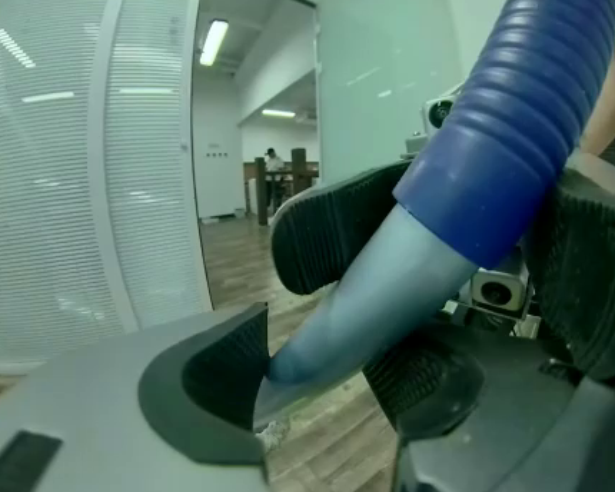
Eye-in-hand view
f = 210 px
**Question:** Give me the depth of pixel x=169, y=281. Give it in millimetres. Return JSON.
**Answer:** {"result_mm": 1108}

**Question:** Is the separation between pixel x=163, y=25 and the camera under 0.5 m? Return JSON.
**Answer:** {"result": false}

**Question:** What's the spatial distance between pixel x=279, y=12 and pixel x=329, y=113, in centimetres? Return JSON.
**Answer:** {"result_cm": 264.9}

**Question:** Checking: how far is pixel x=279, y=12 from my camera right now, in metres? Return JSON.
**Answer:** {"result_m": 2.010}

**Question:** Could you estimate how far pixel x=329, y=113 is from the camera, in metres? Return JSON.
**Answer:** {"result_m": 1.296}

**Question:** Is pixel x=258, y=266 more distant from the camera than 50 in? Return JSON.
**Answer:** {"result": true}

